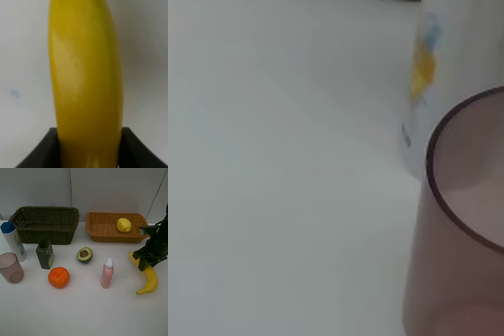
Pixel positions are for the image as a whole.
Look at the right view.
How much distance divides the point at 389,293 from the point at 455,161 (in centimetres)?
6.9

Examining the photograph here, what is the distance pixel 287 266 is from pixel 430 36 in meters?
0.104

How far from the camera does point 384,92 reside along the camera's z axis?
1.595ft

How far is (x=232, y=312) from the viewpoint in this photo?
40.3 centimetres

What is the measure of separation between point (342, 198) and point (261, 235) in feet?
0.128

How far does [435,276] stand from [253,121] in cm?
14.7

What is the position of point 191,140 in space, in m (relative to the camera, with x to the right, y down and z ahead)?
(-0.063, -0.013, 0.460)

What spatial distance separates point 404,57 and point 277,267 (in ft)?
0.444

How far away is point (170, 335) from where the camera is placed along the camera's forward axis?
39.5cm

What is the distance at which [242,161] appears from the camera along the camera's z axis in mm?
454

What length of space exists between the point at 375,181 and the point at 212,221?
7.2 centimetres

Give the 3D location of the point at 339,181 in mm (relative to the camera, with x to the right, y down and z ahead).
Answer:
(2, 6, 450)

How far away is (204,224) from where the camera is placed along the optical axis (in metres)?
0.431

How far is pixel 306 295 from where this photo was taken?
1.346 ft

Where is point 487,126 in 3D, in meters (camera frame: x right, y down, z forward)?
(0.050, -0.013, 0.368)

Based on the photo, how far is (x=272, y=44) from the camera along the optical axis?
1.650 ft

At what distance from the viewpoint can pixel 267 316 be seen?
0.403 metres

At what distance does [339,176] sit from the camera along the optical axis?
1.481 feet
